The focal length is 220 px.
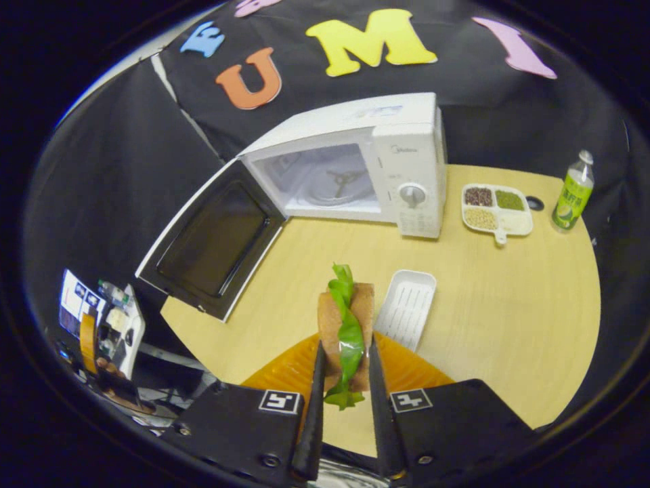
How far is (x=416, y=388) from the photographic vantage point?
0.220 feet

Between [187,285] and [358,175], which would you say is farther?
[358,175]

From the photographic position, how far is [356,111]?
0.371 metres

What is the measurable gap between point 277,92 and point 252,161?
0.448 meters

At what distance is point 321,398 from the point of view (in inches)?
2.78

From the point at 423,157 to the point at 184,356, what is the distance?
1923 mm

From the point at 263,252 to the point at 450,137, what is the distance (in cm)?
67.4

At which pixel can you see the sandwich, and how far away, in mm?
(345, 325), 119 mm

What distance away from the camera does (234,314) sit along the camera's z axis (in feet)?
1.542

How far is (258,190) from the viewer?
20.53 inches

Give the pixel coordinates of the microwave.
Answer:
[405, 146]

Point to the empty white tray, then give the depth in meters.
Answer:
(408,308), 0.313 meters

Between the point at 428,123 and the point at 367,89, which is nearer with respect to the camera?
the point at 428,123

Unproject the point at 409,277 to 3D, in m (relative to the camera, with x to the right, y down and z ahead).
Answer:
(0.137, 0.062, 0.328)

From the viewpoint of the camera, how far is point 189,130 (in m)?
0.814

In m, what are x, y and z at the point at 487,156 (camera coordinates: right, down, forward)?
(0.512, -0.327, 0.496)

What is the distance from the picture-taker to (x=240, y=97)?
0.631 m

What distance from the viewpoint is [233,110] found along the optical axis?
0.692 m

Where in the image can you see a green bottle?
[571, 193]

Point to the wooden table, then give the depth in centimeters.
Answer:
[513, 325], 21.4 centimeters

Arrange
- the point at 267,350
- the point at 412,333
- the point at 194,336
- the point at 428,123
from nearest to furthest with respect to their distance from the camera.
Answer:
the point at 428,123
the point at 412,333
the point at 267,350
the point at 194,336

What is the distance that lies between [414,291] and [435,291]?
0.038 m
